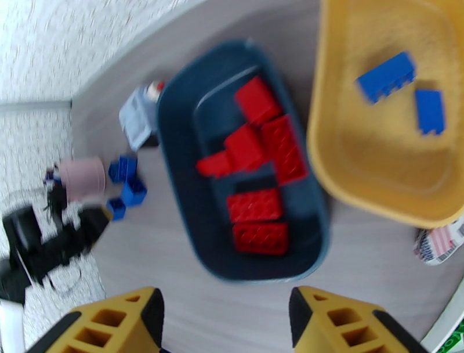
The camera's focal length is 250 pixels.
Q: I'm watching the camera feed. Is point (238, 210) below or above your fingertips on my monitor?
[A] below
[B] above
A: B
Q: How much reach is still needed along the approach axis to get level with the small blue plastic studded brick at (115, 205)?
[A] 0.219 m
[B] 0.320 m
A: B
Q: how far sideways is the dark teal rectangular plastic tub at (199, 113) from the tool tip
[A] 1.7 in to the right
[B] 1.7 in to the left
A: B
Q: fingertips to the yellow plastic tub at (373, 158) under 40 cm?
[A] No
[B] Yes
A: B
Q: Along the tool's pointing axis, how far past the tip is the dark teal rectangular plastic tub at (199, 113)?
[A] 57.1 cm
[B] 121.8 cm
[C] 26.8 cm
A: C
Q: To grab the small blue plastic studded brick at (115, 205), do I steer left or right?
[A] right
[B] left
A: B
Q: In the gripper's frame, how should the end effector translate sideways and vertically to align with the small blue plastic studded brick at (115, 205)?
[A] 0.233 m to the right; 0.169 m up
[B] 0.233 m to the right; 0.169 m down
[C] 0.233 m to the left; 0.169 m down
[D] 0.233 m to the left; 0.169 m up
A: C
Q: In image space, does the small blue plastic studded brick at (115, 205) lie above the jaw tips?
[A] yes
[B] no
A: A
